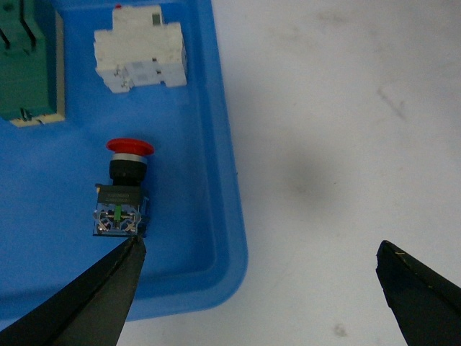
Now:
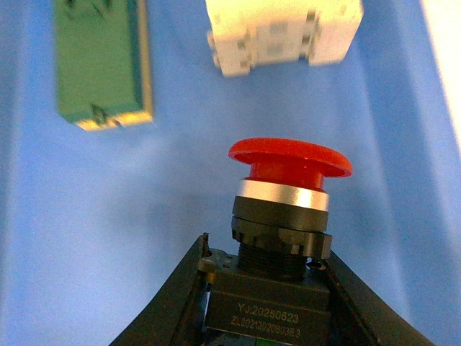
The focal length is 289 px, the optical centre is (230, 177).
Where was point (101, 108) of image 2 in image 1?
[27, 111]
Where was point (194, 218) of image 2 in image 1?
[90, 179]
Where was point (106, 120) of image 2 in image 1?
[32, 119]
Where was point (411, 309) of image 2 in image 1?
[216, 224]
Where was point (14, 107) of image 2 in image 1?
out of view
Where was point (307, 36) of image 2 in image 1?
[159, 70]
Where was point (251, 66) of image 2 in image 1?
[130, 87]
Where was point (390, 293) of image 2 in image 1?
[206, 217]
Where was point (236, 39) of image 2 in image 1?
[112, 71]
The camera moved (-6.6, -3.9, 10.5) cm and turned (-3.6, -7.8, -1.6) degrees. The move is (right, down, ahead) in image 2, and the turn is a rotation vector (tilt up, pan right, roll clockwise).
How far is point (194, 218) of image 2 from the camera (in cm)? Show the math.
Same point in image 1: (90, 179)
Lens distortion: small
Corrected for the turn = (90, 179) rotated by (3.6, 7.8, 1.6) degrees = (136, 158)
Parallax in y = 158 - 218 = -60 px
Pixels from centre = 158 - 177 = -19 px
Depth = (focal length · move down - pixels from centre · move ahead) / parallax = (289 · (-3.9) - (-19) · 10.5) / (-60) = (-1127.1 - (-199.5)) / (-60) = -927.6 / (-60) = 15.5 cm
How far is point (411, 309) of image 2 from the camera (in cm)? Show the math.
Same point in image 1: (216, 224)
Lens distortion: small
Corrected for the turn = (216, 224) rotated by (3.6, 7.8, 1.6) degrees = (254, 206)
Parallax in x = 254 - 411 = -157 px
Pixels from centre = 254 - 230 = 24 px
Depth = (focal length · move right - pixels from centre · move ahead) / parallax = (289 · (-6.6) - 24 · 10.5) / (-157) = (-1907.4 - 252) / (-157) = -2159.4 / (-157) = 13.8 cm
